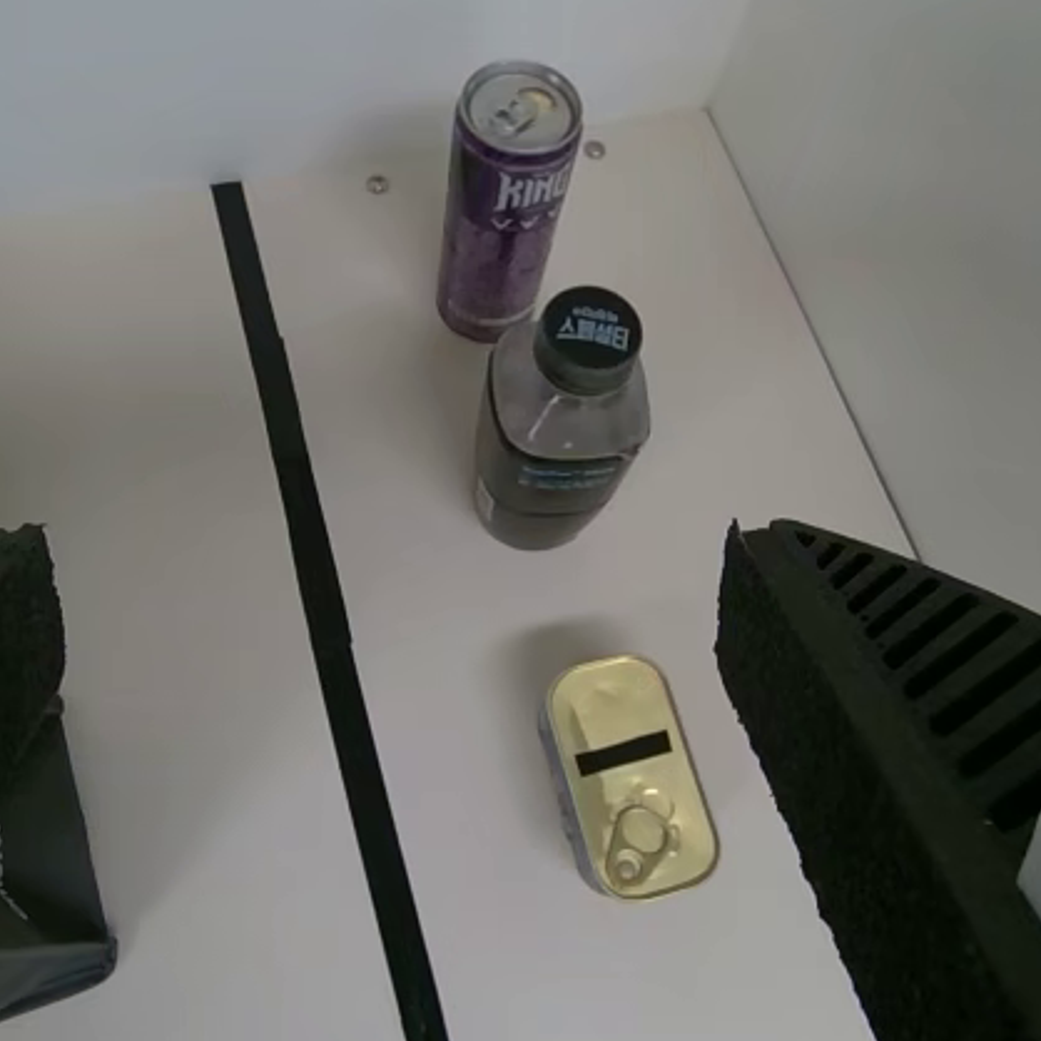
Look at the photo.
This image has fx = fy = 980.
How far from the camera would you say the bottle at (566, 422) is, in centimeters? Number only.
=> 39.0
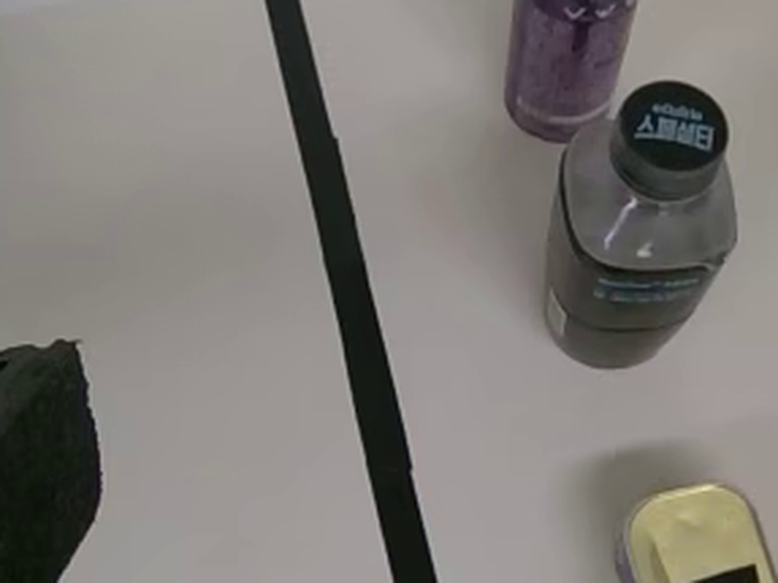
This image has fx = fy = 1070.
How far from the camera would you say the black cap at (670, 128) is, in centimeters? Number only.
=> 36.7
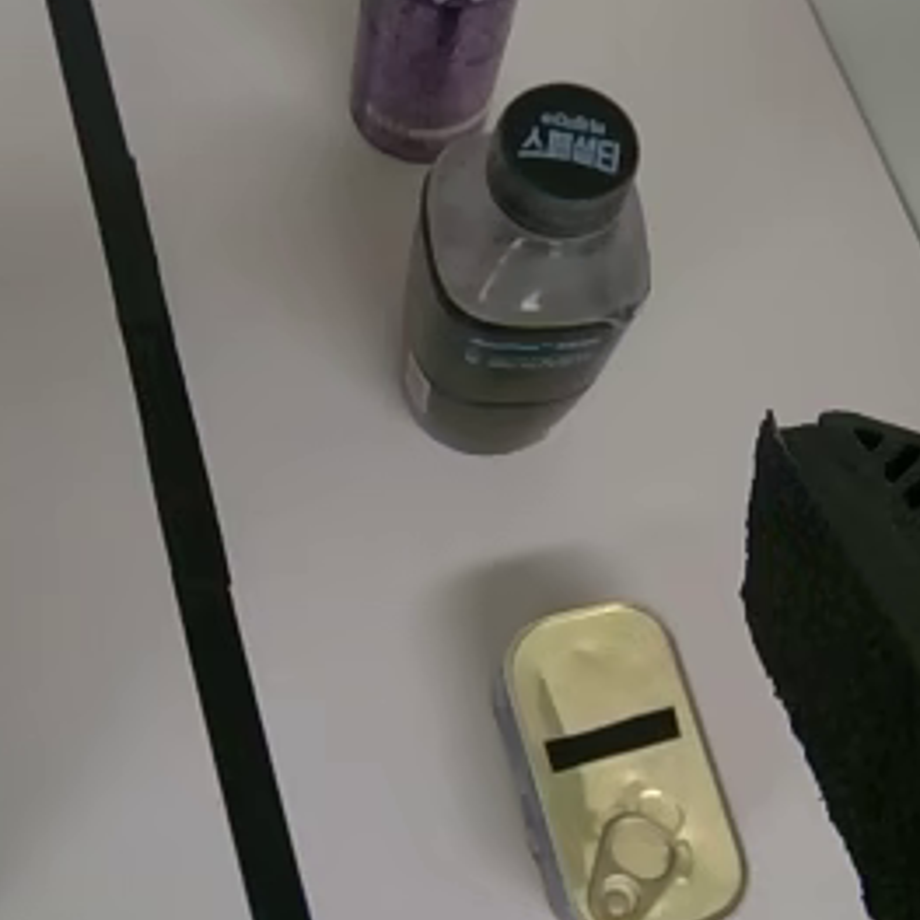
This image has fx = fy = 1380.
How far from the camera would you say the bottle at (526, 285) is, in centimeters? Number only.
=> 39.1
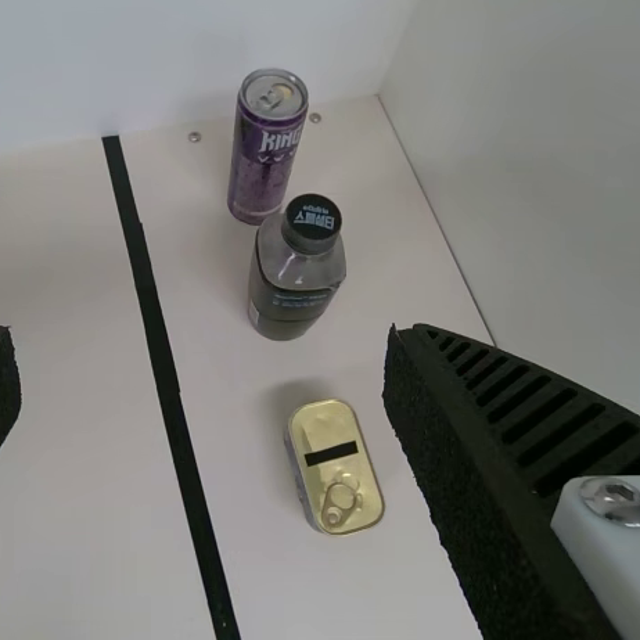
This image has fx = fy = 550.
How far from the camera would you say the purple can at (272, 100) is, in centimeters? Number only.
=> 42.4
